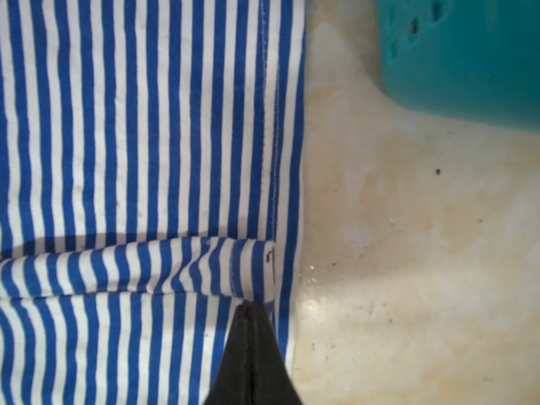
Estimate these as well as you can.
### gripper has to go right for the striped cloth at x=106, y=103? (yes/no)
no

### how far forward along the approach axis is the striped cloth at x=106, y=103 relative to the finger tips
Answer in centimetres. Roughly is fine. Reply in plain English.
The approach depth from the fingertips to the striped cloth at x=106, y=103 is about 4 centimetres.

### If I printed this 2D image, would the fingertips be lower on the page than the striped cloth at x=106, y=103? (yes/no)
Yes.

